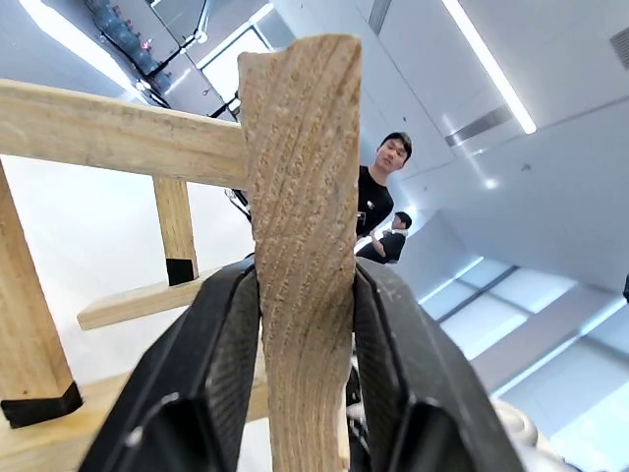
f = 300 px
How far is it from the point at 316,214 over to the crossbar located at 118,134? 7.5 cm
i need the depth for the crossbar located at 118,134 10.0 cm
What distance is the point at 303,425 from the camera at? 10.1 cm
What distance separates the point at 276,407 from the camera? 10.0 cm
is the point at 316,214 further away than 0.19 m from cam no
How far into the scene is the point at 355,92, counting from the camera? 7.5 cm
